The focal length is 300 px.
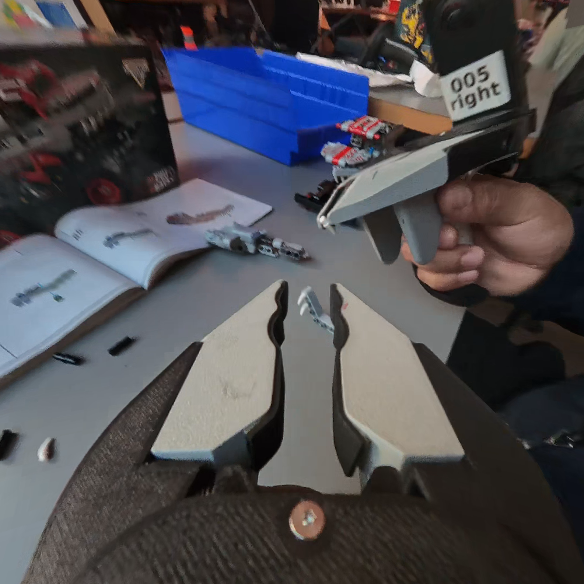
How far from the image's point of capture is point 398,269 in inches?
12.21

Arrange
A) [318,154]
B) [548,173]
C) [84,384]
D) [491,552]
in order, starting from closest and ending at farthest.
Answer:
[491,552] < [84,384] < [318,154] < [548,173]

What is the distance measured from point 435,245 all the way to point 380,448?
0.464 feet

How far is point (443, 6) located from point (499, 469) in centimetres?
24.4

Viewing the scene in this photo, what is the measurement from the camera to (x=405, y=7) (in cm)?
72.8

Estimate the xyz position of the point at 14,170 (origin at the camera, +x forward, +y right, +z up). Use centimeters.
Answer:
(26.5, -22.4, 9.8)

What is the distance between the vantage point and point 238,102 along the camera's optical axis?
1.583 feet

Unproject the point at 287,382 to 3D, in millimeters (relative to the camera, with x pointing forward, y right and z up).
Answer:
(208, -2, -65)

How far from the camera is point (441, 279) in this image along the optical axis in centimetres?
20.8

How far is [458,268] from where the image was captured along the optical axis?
198 mm

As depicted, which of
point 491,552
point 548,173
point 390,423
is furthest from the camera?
point 548,173

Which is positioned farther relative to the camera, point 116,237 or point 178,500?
point 116,237

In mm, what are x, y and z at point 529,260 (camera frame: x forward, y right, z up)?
(190, 160, 21)

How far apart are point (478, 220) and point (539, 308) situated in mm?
130

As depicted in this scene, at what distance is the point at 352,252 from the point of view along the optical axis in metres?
0.328

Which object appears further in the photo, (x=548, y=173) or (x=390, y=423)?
(x=548, y=173)

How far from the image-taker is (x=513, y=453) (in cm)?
5.9

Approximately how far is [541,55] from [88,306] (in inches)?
81.55

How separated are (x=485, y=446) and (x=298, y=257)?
0.829 ft

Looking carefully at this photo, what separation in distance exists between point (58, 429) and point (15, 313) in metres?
0.106

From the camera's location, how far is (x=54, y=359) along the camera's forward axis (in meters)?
0.214

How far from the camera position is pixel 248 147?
20.64 inches

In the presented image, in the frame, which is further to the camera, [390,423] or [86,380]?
[86,380]
